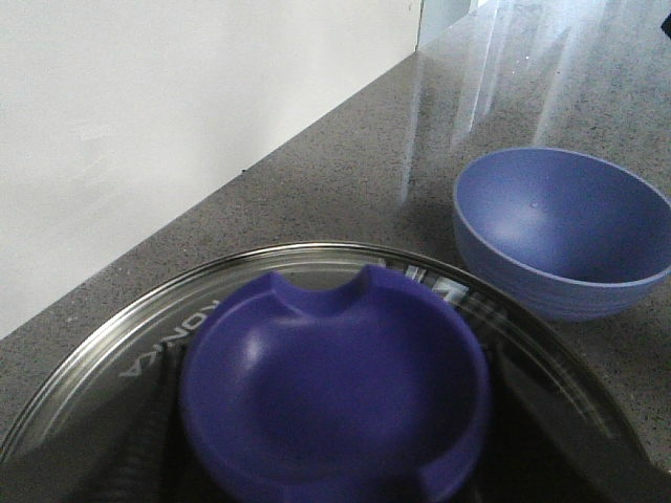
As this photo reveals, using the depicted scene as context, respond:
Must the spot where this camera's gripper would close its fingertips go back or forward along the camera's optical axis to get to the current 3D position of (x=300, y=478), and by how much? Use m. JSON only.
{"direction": "back", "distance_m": 0.021}

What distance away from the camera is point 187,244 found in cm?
41.2

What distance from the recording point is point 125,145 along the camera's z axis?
0.360 m

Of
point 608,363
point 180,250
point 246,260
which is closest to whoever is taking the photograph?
point 246,260

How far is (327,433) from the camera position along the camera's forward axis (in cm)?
10.2

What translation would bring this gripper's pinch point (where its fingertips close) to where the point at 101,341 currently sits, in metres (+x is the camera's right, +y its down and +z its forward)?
(-0.072, 0.001, 0.044)

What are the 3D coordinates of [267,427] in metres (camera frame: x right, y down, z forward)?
(-0.013, 0.039, 0.102)

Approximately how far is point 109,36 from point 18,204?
116 mm

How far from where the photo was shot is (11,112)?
0.939 feet

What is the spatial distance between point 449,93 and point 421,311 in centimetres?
55.3

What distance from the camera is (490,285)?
0.189 meters

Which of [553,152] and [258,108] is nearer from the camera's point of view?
[553,152]

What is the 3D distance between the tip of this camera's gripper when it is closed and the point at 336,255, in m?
0.083

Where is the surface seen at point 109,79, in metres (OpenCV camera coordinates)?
(-0.143, -0.096, 0.330)

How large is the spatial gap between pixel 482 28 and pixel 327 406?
0.790m

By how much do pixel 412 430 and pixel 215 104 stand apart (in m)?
0.367

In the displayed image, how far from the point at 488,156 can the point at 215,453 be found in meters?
0.342

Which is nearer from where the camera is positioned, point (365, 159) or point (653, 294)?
point (653, 294)

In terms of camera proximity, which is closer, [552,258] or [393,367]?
[393,367]

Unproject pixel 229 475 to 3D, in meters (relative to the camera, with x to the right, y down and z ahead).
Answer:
(-0.018, 0.040, 0.086)

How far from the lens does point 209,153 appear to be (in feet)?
1.442

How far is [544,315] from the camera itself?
0.341 metres

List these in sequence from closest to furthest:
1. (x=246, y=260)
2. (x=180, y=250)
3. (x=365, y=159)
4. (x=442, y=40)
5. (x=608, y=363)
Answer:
1. (x=246, y=260)
2. (x=608, y=363)
3. (x=180, y=250)
4. (x=365, y=159)
5. (x=442, y=40)

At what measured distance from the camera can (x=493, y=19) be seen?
815 millimetres

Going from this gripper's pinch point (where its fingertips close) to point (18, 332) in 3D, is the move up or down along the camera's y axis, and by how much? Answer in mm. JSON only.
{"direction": "down", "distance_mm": 34}

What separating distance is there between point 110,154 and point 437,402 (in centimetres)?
31.5

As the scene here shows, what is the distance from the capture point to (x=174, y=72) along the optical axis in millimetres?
372
